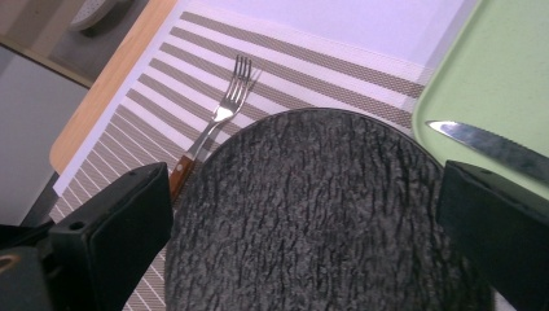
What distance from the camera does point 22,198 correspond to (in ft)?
3.720

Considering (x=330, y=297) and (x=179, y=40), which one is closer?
(x=330, y=297)

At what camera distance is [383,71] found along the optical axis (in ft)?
0.699

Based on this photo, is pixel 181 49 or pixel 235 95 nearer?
pixel 235 95

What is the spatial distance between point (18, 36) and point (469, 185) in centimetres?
141.9

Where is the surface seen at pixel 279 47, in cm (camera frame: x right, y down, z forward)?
(0.5, -10.1, 26.2)

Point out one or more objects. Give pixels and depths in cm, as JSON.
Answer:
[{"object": "plate", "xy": [311, 214], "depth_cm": 19.4}]

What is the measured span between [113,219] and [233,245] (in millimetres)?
151

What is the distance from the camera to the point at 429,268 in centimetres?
15.4

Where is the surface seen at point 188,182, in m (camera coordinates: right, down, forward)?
(-0.077, 0.025, 0.254)

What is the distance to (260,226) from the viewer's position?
20.5cm

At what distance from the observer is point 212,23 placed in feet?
1.015

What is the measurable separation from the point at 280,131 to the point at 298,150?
21 millimetres

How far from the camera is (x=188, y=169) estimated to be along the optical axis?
0.249 m

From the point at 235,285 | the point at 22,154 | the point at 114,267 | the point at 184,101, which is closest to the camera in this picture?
the point at 114,267

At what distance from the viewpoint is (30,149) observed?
3.658 feet

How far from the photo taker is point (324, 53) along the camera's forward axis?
0.239 meters

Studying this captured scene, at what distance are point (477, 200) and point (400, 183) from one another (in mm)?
100
